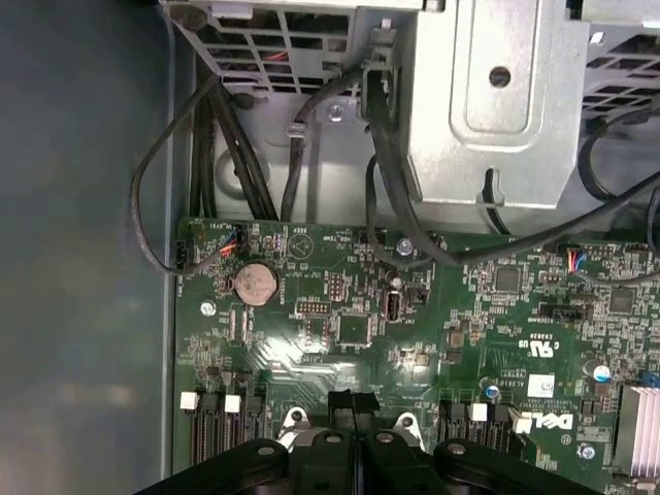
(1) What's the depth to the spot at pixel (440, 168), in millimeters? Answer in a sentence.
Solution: From where the picture was taken, the spot at pixel (440, 168) is about 117 mm away.
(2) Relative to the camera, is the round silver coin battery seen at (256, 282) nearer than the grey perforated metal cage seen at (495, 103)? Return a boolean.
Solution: False
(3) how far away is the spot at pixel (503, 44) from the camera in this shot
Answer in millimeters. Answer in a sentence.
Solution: The spot at pixel (503, 44) sits 114 mm from the camera.
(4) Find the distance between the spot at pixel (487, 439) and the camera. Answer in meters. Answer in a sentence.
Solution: In camera coordinates, the spot at pixel (487, 439) has a depth of 0.21 m.
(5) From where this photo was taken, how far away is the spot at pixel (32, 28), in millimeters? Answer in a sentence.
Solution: Looking through the camera, the spot at pixel (32, 28) is about 105 mm away.
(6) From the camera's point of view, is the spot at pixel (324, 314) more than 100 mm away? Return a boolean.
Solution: True
